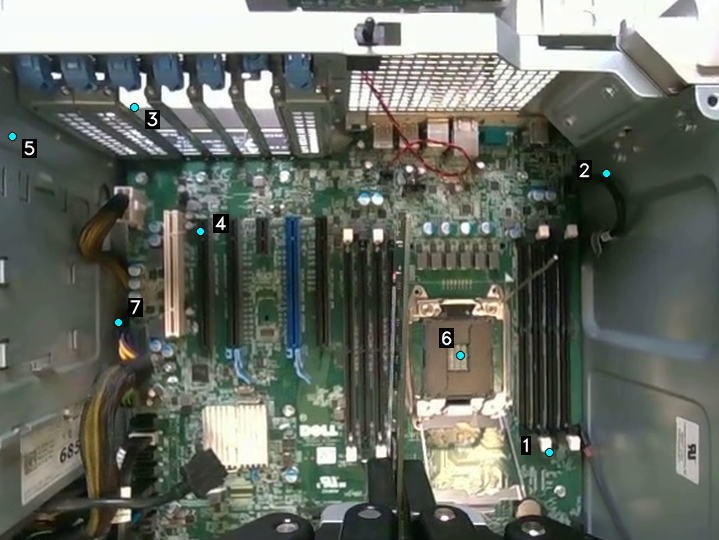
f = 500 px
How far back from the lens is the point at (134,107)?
25.3cm
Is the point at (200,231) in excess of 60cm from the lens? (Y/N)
N
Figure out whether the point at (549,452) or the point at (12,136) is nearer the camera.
The point at (12,136)
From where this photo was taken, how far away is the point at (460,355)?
35.9cm
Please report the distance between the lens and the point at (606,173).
33.0cm
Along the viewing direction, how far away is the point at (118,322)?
34.1cm
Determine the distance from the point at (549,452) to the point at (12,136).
38.3cm
